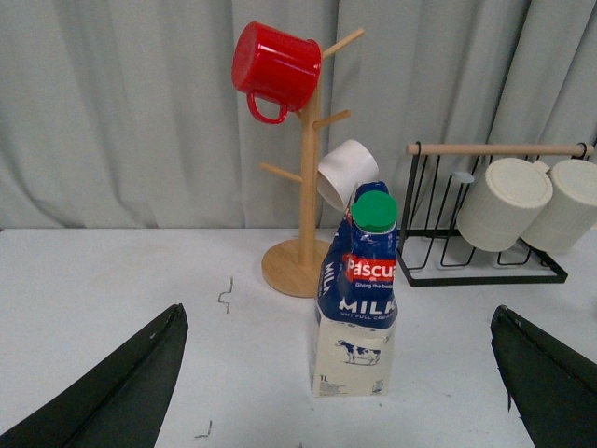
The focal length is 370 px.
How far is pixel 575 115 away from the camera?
0.517 meters

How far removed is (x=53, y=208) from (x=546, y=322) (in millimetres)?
720

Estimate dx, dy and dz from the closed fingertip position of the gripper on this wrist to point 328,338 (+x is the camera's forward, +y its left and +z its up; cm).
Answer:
(21.4, -1.7, -7.0)

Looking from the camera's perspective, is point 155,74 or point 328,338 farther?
point 155,74

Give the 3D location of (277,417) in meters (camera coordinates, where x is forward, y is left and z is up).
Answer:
(0.340, 0.019, -0.172)

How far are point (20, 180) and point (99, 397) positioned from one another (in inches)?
24.32

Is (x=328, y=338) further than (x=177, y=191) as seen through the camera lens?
No

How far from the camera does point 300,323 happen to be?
445 mm

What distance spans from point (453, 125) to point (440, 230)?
0.576ft

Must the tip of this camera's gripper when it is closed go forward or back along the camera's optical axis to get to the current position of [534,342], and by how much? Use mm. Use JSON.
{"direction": "back", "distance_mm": 18}

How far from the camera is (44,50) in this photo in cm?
43.3

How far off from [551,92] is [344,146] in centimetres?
29.7

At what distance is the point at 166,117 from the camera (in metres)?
0.490

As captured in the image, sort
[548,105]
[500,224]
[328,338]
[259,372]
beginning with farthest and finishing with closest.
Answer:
[548,105]
[500,224]
[259,372]
[328,338]

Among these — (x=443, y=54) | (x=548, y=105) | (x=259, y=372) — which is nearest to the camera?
(x=259, y=372)

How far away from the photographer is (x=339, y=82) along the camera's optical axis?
46.7cm

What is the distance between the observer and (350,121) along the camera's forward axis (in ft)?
1.645

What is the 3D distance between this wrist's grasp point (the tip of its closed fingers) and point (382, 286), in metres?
0.178

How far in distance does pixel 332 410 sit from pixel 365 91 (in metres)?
0.375

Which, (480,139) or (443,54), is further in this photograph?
(480,139)

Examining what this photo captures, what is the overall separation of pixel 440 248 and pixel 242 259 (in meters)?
0.305

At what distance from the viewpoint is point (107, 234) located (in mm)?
601

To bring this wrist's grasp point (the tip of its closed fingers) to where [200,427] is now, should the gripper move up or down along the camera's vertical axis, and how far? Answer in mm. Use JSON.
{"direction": "down", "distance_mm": 155}

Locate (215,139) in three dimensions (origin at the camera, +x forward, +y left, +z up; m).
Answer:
(0.515, 0.114, 0.125)

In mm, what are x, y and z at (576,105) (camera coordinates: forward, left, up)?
(508, -382, 172)

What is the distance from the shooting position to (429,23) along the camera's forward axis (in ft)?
1.471

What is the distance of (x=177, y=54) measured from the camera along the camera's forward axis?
17.70 inches
